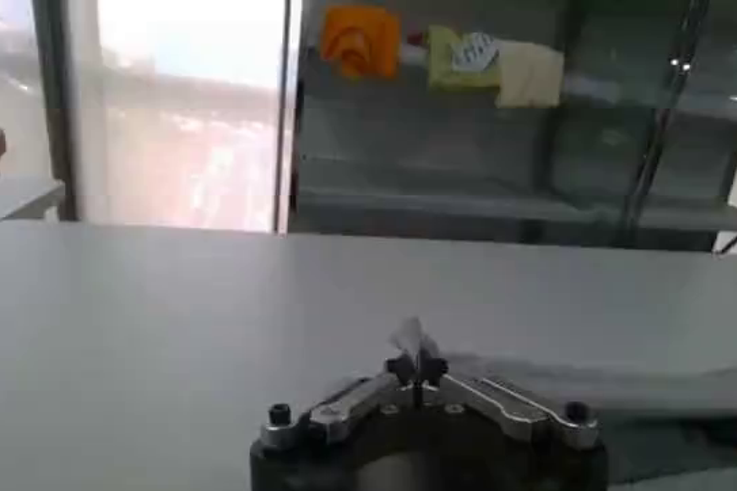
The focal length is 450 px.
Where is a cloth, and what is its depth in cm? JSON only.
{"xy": [360, 44], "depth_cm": 100.3}
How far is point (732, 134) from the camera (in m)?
1.885
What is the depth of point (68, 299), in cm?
36.4
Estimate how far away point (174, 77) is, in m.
1.466
